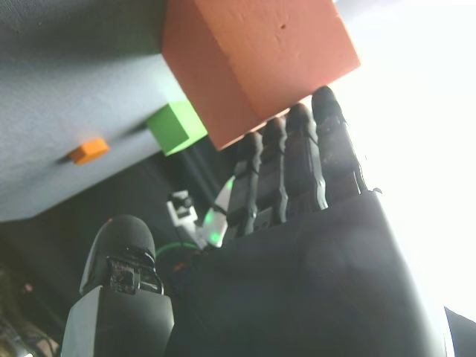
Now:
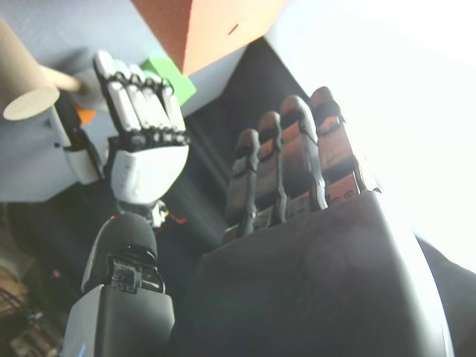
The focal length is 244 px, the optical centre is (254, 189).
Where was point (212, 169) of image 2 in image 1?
[205, 188]
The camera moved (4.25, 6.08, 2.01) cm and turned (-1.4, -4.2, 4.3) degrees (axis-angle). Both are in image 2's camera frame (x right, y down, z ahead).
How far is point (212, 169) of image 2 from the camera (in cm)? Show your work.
Same point in image 1: (205, 188)
Lens distortion: small
With the camera's turn undone = (205, 188) rotated by (1.4, 4.2, -4.3) degrees = (223, 185)
Parallax in y = 185 - 169 = 16 px
Pixels from centre = 185 - 189 = -4 px
Depth = (focal length * move down - pixels from centre * move ahead) / parallax = (244 * 6.08 - (-4) * 2.01) / 16 = (1483.52 - (-8.04)) / 16 = 1491.56 / 16 = 93.2 cm
